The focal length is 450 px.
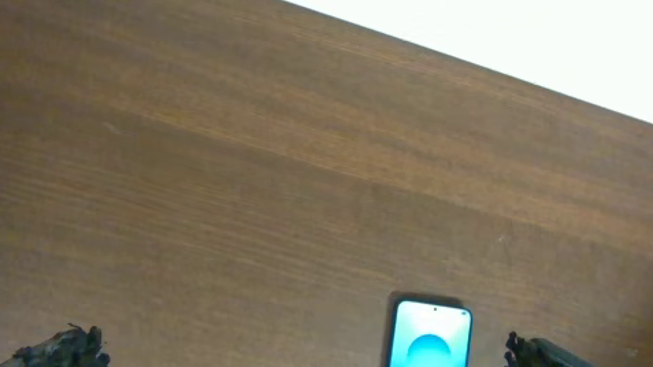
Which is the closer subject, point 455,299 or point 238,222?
point 238,222

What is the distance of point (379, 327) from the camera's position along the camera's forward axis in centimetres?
40.7

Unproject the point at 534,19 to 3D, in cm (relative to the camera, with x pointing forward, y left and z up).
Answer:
(39.0, -17.9, 14.1)

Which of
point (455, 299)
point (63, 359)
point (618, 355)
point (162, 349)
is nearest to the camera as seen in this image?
point (63, 359)

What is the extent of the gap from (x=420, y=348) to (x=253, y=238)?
0.18 meters

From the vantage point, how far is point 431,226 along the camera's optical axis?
0.43m

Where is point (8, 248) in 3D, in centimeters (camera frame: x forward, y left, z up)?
(35.2, 25.9, -5.3)

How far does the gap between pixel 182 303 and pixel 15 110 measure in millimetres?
217

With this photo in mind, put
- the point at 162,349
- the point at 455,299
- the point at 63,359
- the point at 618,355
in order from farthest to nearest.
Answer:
the point at 618,355, the point at 455,299, the point at 162,349, the point at 63,359

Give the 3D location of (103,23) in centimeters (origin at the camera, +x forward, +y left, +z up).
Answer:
(39.9, 20.1, 14.3)

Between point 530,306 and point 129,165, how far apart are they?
0.41 m

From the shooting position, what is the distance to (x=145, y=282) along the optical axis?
0.37m

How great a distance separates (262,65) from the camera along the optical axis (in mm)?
424

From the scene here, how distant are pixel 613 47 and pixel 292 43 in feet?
0.96

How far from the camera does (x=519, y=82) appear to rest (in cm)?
48.2

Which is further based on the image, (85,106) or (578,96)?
(578,96)

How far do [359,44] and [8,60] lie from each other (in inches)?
12.43

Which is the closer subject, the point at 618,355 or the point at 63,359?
the point at 63,359

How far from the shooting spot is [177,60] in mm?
408

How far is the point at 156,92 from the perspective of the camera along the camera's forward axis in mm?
399

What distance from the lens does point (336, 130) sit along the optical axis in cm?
42.9

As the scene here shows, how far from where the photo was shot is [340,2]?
1.396 ft

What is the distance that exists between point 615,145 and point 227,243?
43.0 centimetres
